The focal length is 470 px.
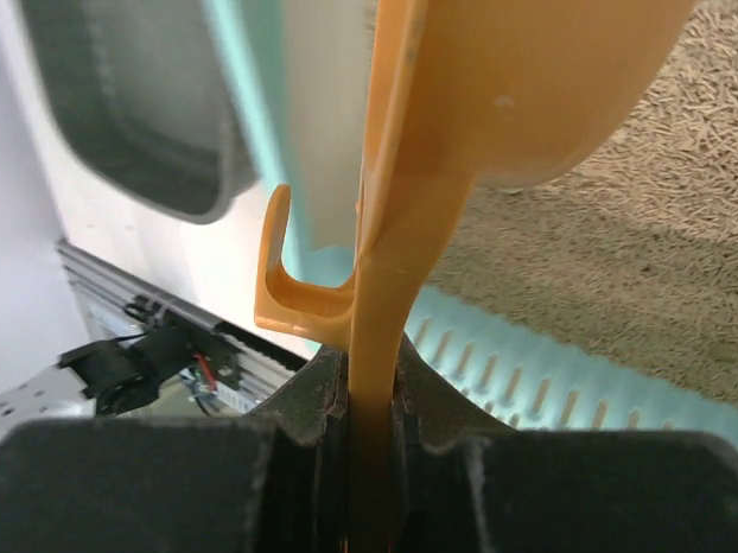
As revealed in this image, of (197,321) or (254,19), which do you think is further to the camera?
(197,321)

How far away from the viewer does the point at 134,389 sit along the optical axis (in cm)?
51.9

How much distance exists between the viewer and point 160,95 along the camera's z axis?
0.434 metres

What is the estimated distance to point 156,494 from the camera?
3.4 cm

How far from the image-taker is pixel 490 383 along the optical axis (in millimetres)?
255

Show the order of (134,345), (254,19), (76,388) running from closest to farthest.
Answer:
(254,19), (76,388), (134,345)

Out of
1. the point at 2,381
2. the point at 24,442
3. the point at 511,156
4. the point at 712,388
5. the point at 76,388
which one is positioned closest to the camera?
the point at 24,442

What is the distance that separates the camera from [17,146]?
0.643 m

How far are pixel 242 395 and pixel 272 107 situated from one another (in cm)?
47.0

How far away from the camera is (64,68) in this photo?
435mm

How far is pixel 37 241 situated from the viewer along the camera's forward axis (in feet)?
2.333

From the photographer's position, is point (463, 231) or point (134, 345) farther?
point (134, 345)

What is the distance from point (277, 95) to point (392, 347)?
0.145m

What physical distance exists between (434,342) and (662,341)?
129 millimetres

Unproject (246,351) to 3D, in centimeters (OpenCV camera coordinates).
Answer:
(-14.4, 8.8, 54.6)

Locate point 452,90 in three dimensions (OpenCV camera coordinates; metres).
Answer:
(0.014, -0.031, 0.077)

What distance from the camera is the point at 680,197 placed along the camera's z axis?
0.746ft

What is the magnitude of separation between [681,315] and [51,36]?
54.4 centimetres

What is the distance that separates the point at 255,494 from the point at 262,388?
0.551 meters

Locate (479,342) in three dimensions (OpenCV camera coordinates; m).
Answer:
(0.064, 0.038, 0.265)

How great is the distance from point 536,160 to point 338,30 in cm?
19.1

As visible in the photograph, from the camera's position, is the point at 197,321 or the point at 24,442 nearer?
the point at 24,442

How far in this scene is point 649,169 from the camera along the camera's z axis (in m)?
0.231
